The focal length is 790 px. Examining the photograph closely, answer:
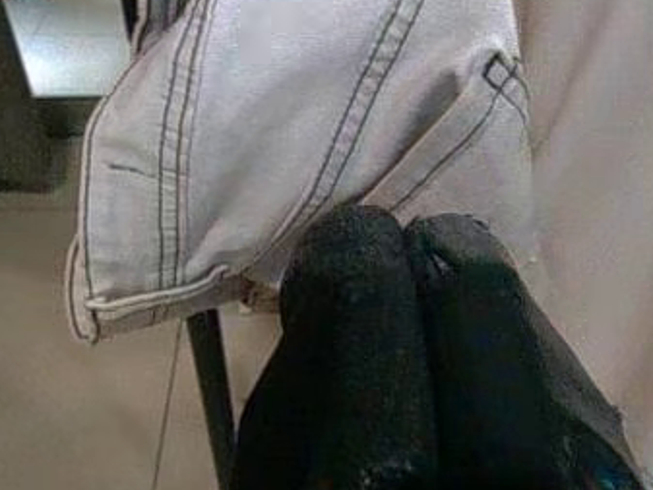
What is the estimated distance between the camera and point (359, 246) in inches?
3.17

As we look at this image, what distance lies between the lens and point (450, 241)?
8.3 cm

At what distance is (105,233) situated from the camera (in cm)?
24.0

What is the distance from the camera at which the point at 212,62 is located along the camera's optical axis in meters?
0.22

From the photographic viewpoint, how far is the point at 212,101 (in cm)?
22.0

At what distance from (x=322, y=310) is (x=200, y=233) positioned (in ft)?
0.57

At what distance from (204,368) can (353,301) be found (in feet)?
1.73

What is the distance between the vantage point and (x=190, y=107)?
0.725 ft

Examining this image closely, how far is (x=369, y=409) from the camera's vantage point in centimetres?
6.3

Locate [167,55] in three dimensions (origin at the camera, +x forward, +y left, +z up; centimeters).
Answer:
(22.3, 4.6, 5.5)

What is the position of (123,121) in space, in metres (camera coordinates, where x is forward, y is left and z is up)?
(0.229, 0.060, 0.036)

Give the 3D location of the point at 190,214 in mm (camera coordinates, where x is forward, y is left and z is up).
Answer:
(236, 41, 9)

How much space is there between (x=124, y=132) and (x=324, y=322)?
17.2 centimetres

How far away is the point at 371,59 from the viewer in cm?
22.3

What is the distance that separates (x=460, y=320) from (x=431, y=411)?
0.01 meters

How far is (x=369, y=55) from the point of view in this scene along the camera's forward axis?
0.22 metres
